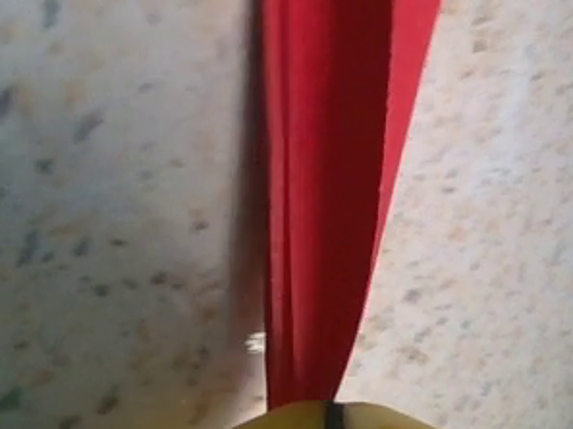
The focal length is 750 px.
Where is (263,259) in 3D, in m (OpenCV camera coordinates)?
(-0.003, 0.006, 0.094)

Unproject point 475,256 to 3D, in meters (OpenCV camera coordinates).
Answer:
(0.038, 0.008, 0.150)

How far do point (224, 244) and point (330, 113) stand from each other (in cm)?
1.9

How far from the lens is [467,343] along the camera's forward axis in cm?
16.3

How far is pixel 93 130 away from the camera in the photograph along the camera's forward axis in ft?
0.221

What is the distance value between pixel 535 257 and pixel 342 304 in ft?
0.340

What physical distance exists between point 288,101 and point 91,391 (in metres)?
0.036

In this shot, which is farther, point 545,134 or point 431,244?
point 545,134

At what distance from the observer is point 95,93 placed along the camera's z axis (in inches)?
2.60

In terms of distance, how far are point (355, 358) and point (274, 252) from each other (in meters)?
0.042

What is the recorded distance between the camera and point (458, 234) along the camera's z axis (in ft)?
0.461

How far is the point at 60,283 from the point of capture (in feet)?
0.231

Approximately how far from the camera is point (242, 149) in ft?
0.275

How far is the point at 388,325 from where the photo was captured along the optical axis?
0.423 feet

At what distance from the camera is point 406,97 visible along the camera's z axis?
103mm

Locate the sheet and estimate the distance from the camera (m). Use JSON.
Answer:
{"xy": [334, 72], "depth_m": 0.084}

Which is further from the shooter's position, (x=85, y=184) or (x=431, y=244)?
(x=431, y=244)

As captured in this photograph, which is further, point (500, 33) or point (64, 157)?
point (500, 33)
